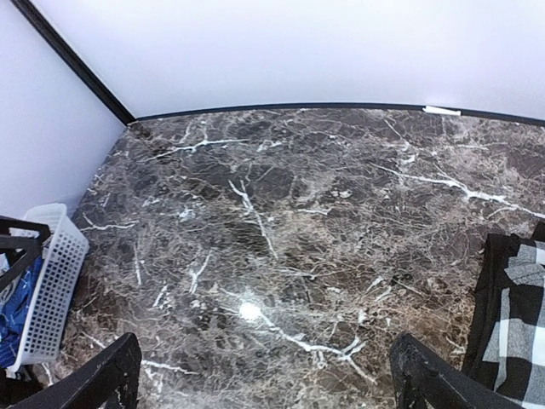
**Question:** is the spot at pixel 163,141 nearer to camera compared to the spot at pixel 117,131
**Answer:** Yes.

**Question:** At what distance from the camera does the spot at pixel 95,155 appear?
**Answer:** 74.2 centimeters.

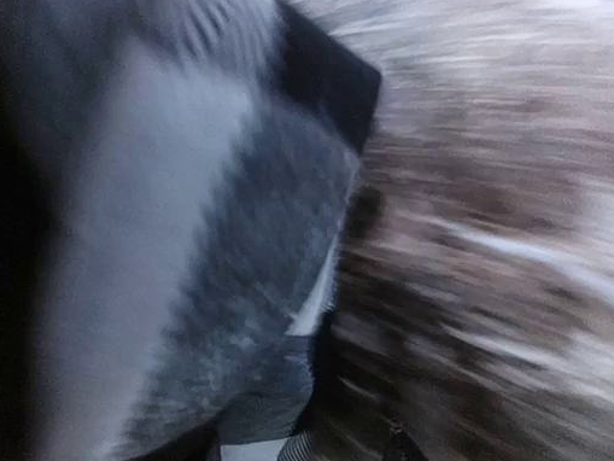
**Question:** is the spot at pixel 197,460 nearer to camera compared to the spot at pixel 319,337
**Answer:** Yes.

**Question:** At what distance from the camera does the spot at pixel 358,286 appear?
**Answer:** 10.8 centimeters.

